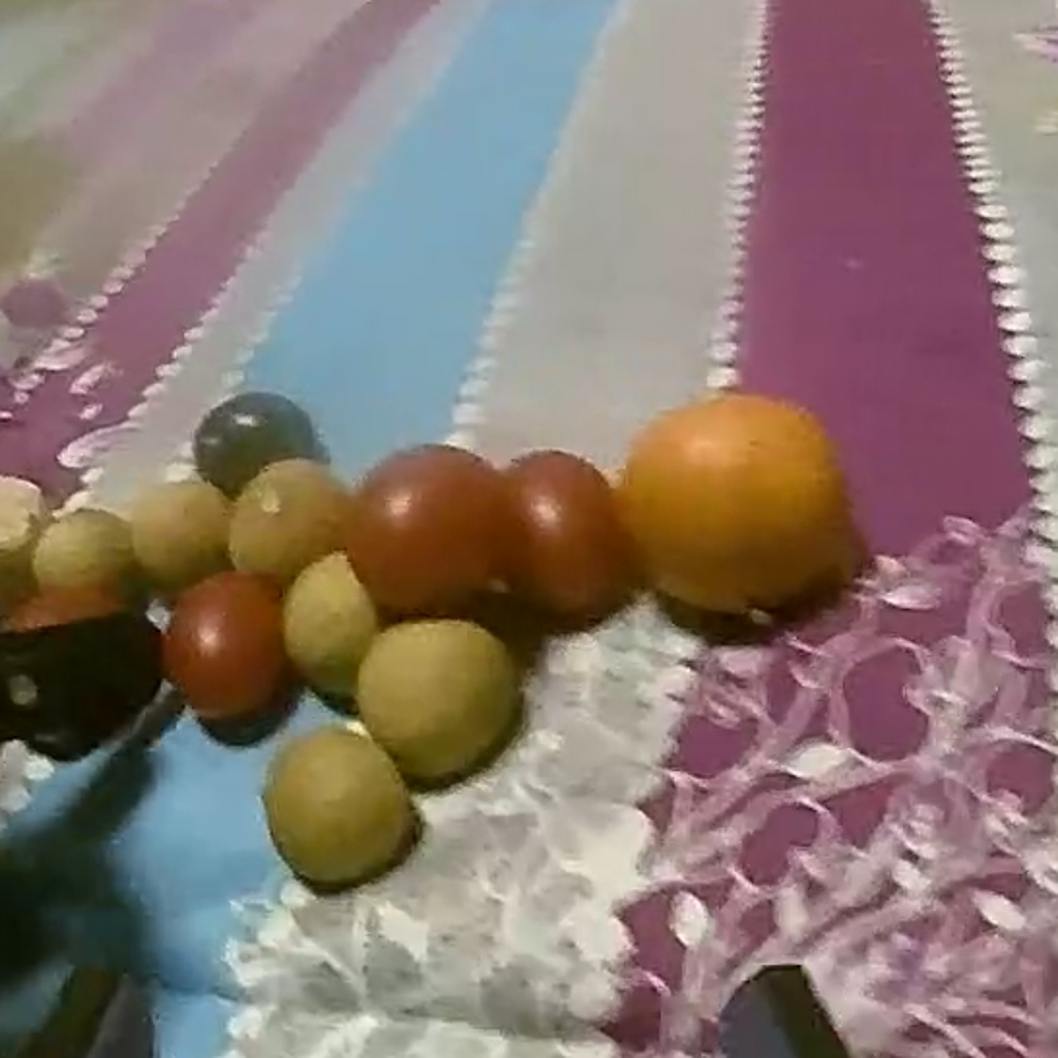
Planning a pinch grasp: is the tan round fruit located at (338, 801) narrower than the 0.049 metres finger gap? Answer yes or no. Yes
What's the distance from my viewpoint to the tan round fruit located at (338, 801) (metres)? About 0.184 metres from the camera.
